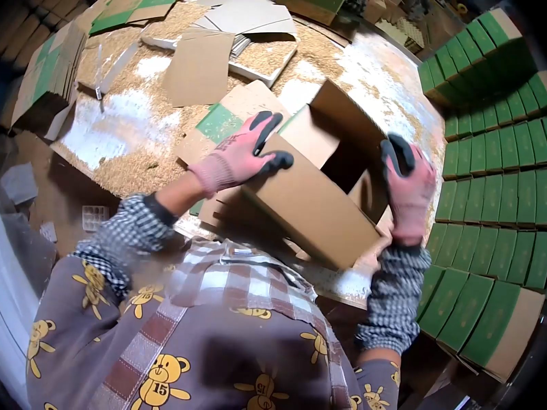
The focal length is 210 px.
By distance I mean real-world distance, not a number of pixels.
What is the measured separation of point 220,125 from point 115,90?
46.3 centimetres

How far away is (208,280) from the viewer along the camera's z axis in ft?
0.655

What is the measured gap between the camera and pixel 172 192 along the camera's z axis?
10.10 inches

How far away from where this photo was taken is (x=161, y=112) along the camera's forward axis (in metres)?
0.544

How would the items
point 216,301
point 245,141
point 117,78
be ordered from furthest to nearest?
1. point 117,78
2. point 245,141
3. point 216,301

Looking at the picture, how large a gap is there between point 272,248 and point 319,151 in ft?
1.025

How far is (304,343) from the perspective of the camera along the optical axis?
0.172 metres

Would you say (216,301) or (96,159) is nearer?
(216,301)

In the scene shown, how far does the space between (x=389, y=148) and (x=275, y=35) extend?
21.99 inches

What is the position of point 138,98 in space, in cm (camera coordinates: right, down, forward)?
(-44.7, -36.2, 52.8)

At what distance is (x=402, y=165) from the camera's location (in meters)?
0.251

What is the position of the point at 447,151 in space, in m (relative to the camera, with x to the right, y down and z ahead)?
(0.829, -0.249, 0.710)

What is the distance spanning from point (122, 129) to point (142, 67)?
251mm

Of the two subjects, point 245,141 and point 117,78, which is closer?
point 245,141

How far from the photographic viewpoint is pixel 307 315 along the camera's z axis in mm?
201

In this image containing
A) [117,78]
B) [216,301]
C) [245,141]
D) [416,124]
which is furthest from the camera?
[416,124]

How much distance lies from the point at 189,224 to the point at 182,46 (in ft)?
1.873

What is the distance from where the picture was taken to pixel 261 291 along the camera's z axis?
21.2 centimetres

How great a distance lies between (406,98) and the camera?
2.285 feet

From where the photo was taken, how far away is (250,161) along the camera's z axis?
10.95 inches

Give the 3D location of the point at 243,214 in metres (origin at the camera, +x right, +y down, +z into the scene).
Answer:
(-0.074, 0.025, 0.514)

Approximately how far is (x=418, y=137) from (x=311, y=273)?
2.315 ft
